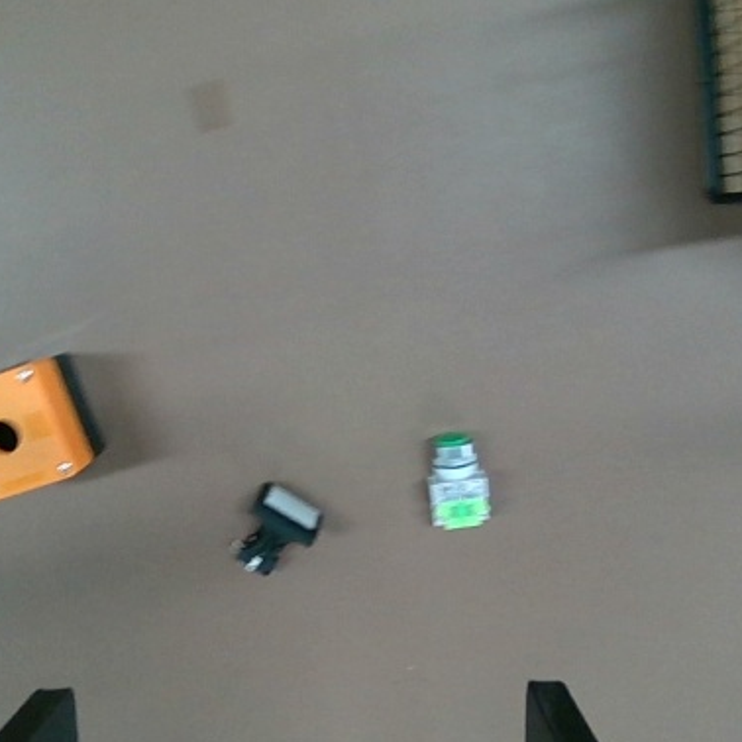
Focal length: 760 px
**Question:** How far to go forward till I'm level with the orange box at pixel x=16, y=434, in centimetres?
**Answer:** 33.5 cm

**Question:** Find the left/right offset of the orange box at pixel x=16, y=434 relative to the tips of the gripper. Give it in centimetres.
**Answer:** 21.2 cm left

